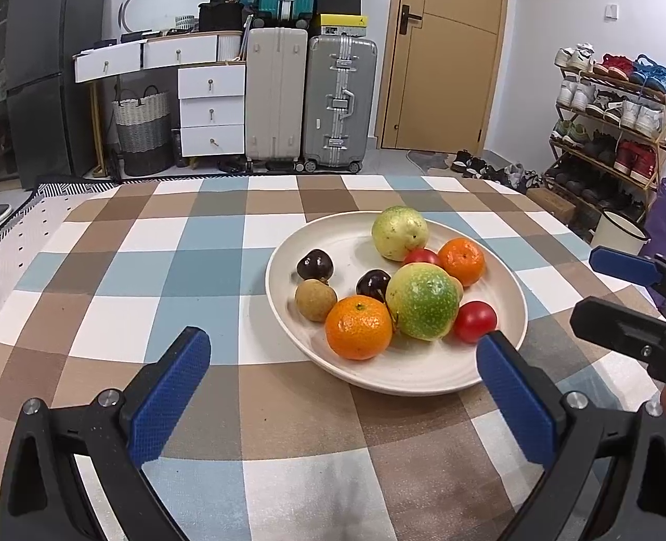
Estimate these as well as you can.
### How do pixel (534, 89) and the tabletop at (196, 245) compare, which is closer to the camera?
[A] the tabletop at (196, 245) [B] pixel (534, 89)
A

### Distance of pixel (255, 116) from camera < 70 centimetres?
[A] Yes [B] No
B

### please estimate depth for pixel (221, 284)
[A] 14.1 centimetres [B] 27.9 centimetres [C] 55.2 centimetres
B

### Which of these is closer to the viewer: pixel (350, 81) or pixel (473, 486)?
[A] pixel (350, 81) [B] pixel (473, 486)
B

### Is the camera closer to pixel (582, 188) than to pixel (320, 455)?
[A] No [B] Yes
A

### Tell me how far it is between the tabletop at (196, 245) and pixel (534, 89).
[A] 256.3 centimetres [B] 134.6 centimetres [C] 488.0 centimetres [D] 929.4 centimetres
A

